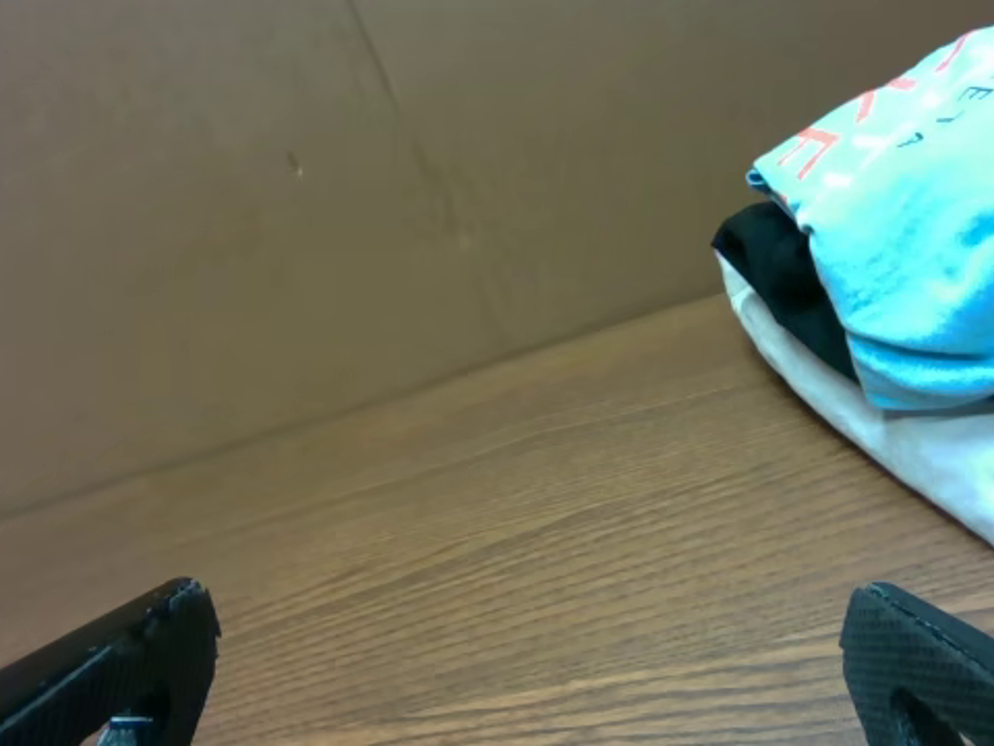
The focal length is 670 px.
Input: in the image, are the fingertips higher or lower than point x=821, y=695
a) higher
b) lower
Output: a
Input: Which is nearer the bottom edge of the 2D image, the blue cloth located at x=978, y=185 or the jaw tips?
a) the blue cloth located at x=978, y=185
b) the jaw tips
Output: b
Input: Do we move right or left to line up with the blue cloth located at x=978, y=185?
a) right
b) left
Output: a
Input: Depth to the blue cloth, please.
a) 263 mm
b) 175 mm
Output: a
